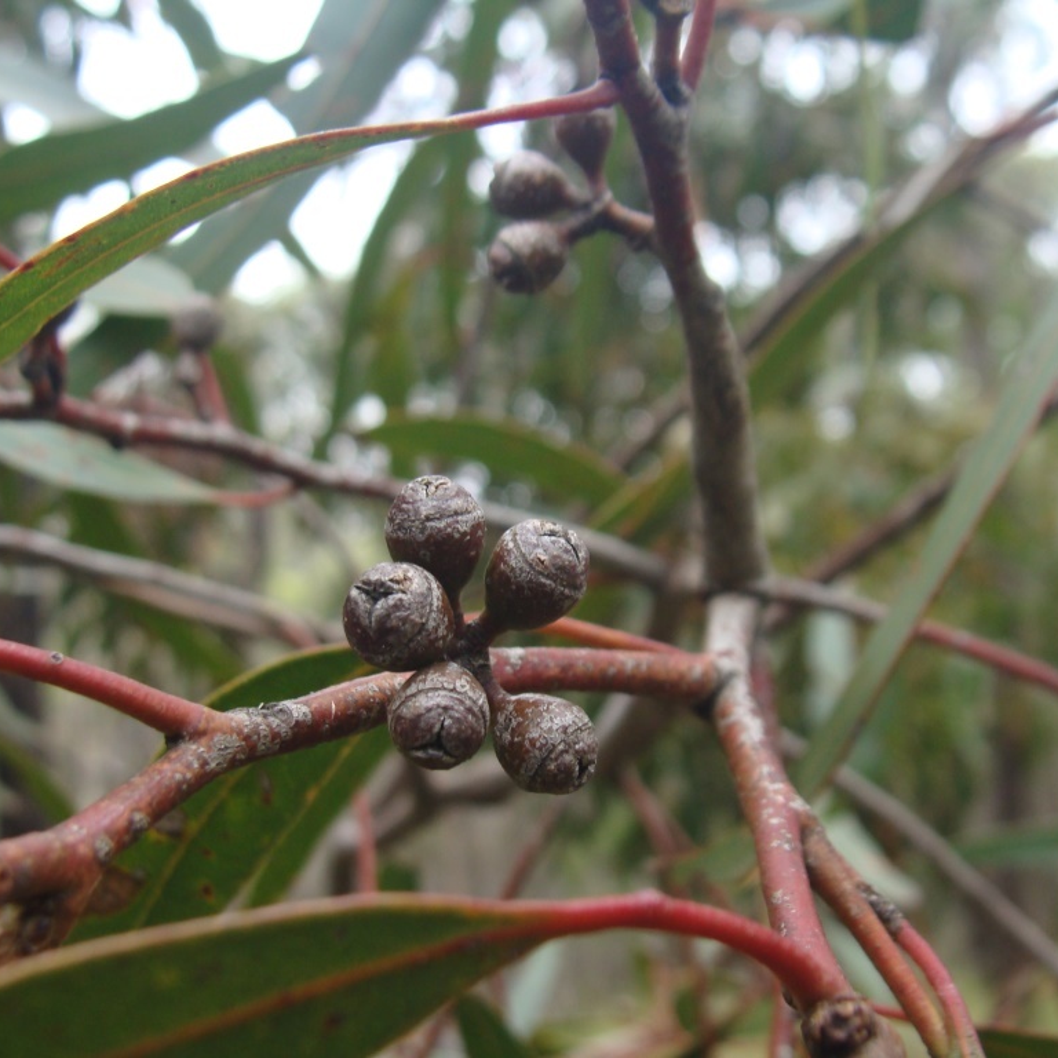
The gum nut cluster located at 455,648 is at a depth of 10.7 centimetres.
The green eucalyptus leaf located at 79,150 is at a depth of 20.2 centimetres.
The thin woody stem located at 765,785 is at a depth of 11.1 centimetres.
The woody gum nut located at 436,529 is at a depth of 10.6 centimetres.
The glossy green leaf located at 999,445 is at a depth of 15.5 centimetres.
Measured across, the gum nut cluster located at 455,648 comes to 1.5 centimetres.
